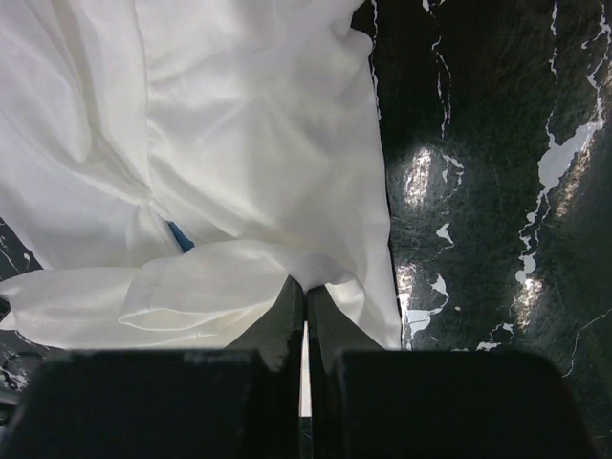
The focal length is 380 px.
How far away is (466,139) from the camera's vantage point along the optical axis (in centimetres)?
14.0

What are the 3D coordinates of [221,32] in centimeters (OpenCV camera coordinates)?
(-3.0, -6.9, 12.8)

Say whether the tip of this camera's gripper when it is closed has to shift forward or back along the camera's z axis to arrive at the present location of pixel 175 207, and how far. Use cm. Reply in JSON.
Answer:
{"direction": "forward", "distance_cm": 2.2}

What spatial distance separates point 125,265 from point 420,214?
6.24 inches

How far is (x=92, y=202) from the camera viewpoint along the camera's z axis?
7.56 inches

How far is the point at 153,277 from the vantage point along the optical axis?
17.5cm

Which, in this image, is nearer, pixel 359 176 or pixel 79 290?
pixel 359 176

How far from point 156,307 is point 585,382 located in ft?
0.771

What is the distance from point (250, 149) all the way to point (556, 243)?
5.30 inches

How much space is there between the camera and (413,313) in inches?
8.13

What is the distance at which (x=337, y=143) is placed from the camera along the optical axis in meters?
0.146

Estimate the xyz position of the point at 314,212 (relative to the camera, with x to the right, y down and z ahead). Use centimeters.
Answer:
(0.2, -0.9, 15.9)

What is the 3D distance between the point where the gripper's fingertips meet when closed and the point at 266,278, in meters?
0.022

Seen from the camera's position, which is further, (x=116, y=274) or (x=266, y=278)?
(x=116, y=274)

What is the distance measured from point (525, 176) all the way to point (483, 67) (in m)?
0.046

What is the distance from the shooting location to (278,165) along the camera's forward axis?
0.493 feet

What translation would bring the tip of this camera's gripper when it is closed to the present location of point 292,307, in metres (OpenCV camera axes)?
(-0.003, 0.001, -0.044)

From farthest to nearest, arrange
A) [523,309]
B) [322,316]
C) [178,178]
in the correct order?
[523,309]
[178,178]
[322,316]

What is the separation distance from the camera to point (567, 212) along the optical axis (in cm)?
14.9

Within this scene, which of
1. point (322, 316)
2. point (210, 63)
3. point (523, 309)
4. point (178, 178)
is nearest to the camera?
point (322, 316)

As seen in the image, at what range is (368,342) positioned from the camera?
0.271 feet

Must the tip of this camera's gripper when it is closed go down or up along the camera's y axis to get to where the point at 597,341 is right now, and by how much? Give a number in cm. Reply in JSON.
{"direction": "down", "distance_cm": 3.6}

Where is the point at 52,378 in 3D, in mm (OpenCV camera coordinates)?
(-23, 13, 33)

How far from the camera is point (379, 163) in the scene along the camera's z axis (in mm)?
151

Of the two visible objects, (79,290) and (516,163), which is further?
(79,290)

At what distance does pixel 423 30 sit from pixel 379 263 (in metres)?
0.100
